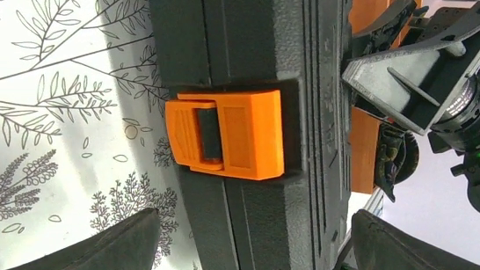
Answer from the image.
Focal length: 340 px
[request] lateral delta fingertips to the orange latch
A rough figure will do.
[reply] left by 13mm
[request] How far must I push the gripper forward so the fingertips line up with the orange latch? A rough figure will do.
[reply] 20mm
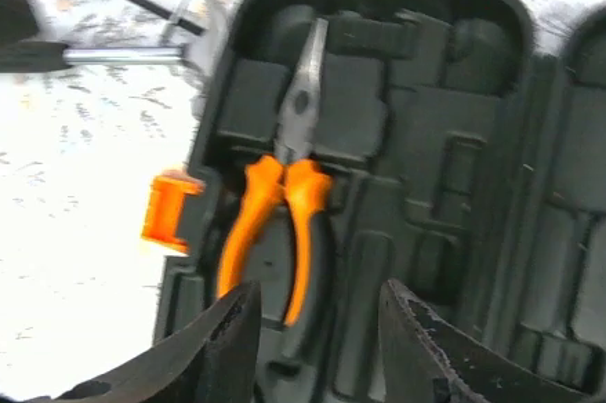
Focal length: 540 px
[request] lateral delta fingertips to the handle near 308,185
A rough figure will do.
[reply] left by 5mm
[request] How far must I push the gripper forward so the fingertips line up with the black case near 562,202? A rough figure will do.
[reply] 65mm
